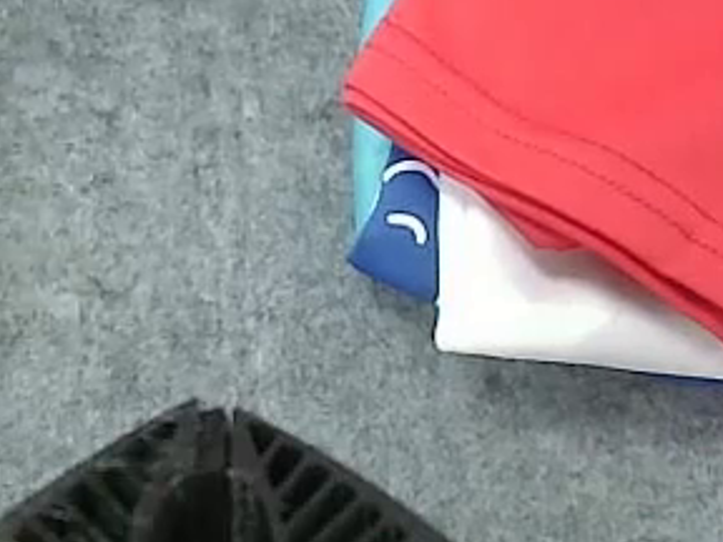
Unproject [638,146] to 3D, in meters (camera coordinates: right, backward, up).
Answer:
(0.062, -0.262, 0.028)

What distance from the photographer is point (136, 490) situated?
119mm

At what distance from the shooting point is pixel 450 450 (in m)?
0.308

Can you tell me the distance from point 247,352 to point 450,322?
5.6 cm

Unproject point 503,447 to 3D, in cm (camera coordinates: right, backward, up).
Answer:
(3.9, -31.2, -4.8)

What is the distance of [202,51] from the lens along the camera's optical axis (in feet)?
0.990

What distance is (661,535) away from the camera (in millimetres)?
322

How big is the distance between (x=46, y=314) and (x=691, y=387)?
0.592 feet

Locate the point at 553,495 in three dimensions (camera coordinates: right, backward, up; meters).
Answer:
(0.052, -0.315, -0.062)

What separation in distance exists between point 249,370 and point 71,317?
4.8 cm

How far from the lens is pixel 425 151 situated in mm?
264

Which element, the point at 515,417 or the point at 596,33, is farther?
the point at 515,417

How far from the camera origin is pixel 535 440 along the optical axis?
315 mm

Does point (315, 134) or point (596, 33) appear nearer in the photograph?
point (596, 33)

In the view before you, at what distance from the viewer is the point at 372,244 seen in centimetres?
28.2

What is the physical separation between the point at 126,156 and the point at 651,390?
0.159 m

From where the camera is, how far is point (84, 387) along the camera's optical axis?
0.284 meters

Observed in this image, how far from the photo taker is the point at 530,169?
260 millimetres

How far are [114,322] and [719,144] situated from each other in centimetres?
15.2

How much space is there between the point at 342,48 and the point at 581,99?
0.076 meters

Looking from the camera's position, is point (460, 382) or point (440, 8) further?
point (460, 382)
